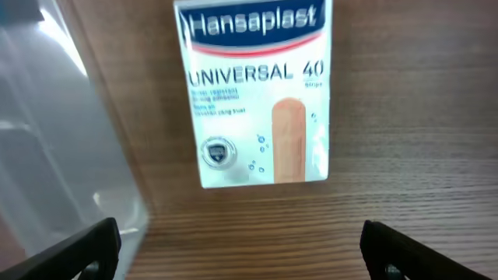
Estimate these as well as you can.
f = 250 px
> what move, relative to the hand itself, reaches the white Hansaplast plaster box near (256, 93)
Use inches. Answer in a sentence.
Relative to the gripper's fingertips, the white Hansaplast plaster box near (256, 93) is positioned 0.2 in right, 1.4 in up and 2.5 in forward.
